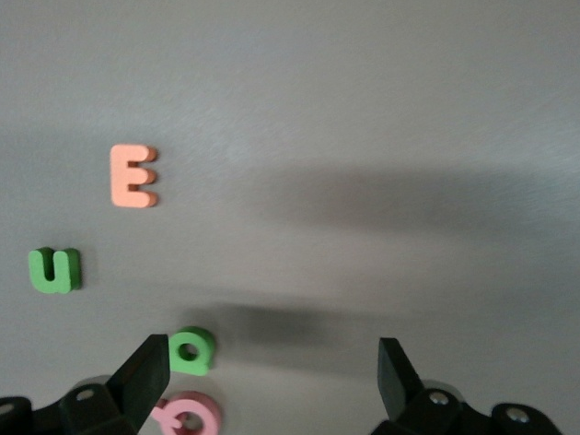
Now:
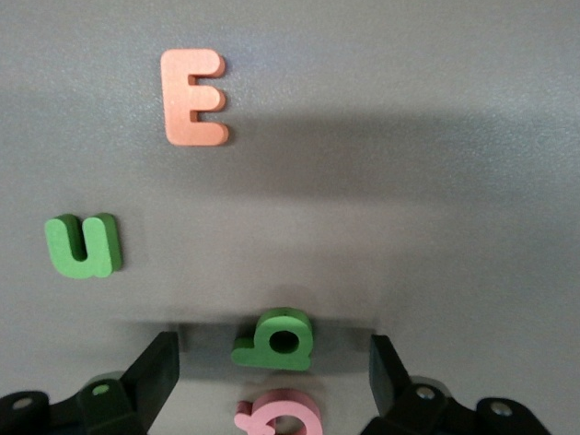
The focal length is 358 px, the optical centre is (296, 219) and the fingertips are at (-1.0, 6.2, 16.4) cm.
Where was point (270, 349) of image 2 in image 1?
[179, 356]
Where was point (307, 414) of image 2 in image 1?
[205, 412]
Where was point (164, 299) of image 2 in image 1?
[108, 313]
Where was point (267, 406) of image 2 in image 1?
[175, 403]
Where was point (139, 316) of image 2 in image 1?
[90, 325]
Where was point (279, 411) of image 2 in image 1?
[184, 408]
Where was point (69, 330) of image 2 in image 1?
[39, 331]
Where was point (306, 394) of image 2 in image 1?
[206, 396]
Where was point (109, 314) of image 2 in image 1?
[68, 322]
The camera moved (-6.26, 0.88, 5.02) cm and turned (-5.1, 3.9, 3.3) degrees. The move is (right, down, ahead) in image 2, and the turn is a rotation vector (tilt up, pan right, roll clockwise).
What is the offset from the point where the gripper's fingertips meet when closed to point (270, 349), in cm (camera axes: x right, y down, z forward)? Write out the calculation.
Match in image 1: (179, 356)
Lens distortion: small
Corrected for the turn = (179, 356) rotated by (5.1, -3.9, -3.3) degrees = (163, 330)
Parallax in x = 163 − 270 = -107 px
Pixels from centre = 163 − 296 = -133 px
Depth = (focal length × move right − pixels from centre × move ahead) / parallax = (358 × (-6.26) − (-133) × 5.02) / (-107) = (-2241.08 − (-667.66)) / (-107) = -1573.42 / (-107) = 14.7 cm
Right of the camera = (x − centre x) × depth / focal length = (270 − 296) × 14.7 / 358 = -1.1 cm
Down from the camera = (y − centre y) × depth / focal length = (349 − 219) × 14.7 / 358 = 5.3 cm
From the fingertips = (right, down, depth) − fingertips = (-1.1, 5.3, 14.7) − (-1.0, 6.2, 16.4) = (-0.1, -0.9, -1.7) cm
Between the fingers? maybe
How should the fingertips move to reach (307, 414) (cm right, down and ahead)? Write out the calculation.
Match in image 1: (205, 412)
Lens distortion: small
Corrected for the turn = (205, 412) rotated by (5.1, -3.9, -3.3) degrees = (193, 381)
Parallax in x = 193 − 307 = -114 px
Pixels from centre = 193 − 296 = -103 px
Depth = (focal length × move right − pixels from centre × move ahead) / parallax = (358 × (-6.26) − (-103) × 5.02) / (-114) = (-2241.08 − (-517.06)) / (-114) = -1724.02 / (-114) = 15.1 cm
Right of the camera = (x − centre x) × depth / focal length = (307 − 296) × 15.1 / 358 = 0.5 cm
Down from the camera = (y − centre y) × depth / focal length = (414 − 219) × 15.1 / 358 = 8.2 cm
From the fingertips = (right, down, depth) − fingertips = (0.5, 8.2, 15.1) − (-1.0, 6.2, 16.4) = (1.5, 2.0, -1.3) cm
Between the fingers? no
